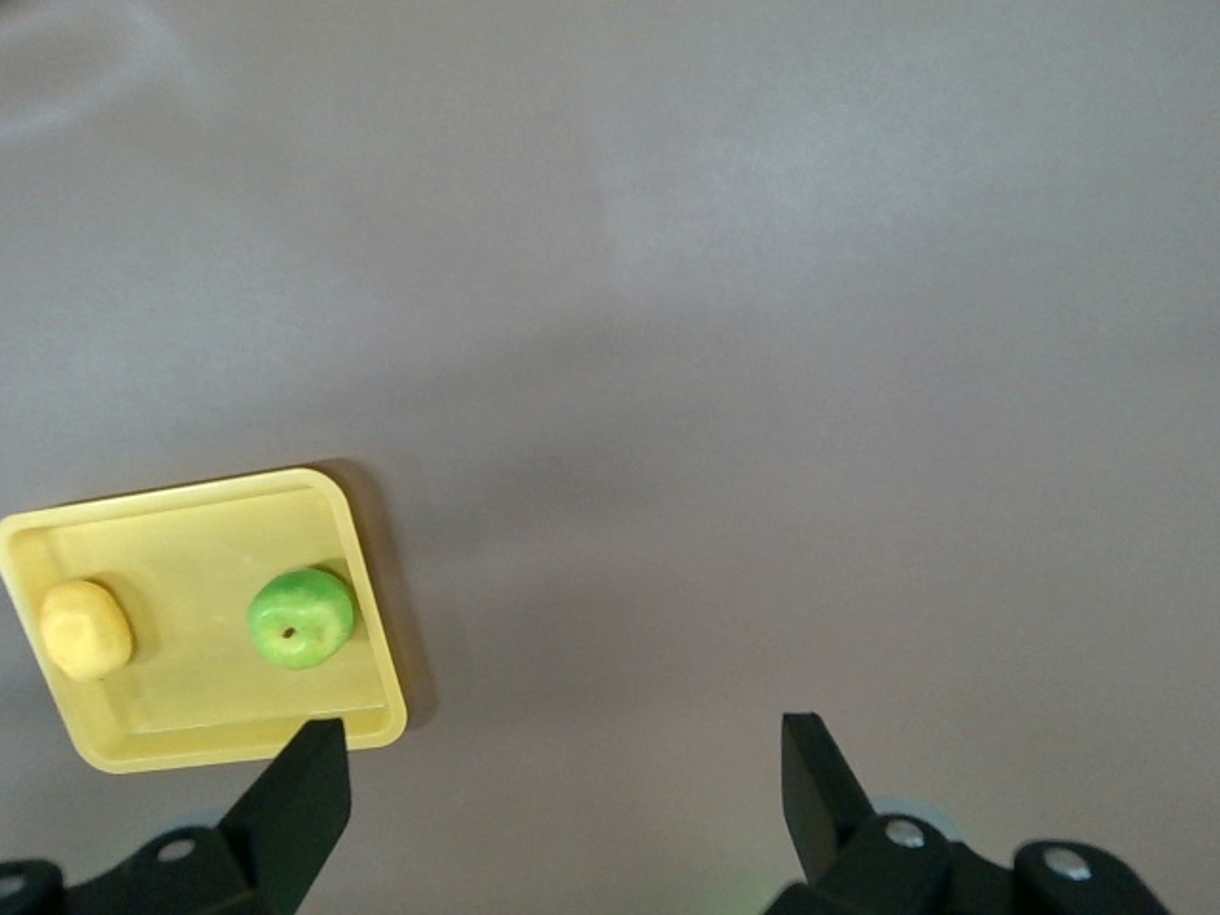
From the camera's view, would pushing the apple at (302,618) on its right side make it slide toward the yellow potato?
yes

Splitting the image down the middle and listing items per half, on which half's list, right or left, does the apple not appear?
right

